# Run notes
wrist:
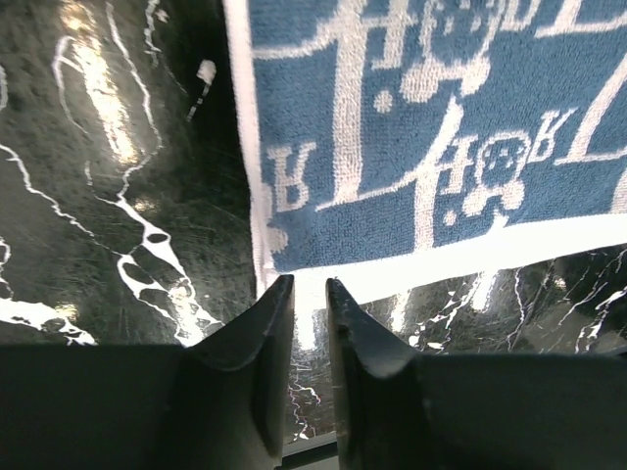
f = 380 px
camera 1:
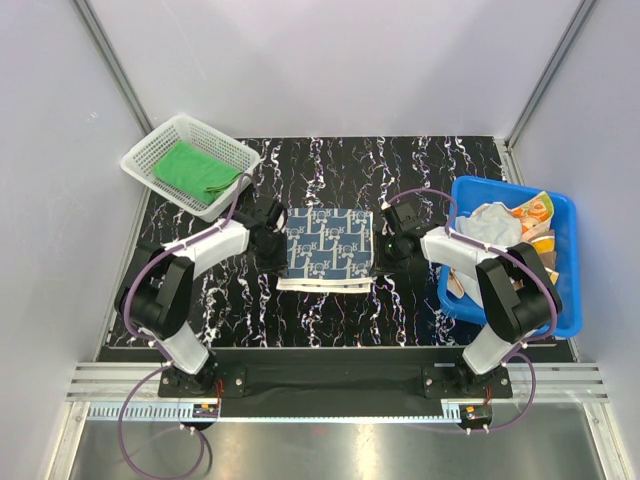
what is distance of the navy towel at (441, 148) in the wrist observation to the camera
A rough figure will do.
6 in.

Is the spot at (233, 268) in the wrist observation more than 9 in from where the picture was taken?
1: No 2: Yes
1

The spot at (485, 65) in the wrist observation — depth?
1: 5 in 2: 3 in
1

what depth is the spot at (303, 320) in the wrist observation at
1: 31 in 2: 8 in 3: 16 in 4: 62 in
2

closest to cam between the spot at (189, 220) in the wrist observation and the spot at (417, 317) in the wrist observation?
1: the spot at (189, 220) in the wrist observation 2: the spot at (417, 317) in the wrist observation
1

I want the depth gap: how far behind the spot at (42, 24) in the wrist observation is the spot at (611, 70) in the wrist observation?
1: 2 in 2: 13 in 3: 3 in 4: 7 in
1

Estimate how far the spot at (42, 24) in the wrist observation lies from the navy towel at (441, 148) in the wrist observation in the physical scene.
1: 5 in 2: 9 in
1

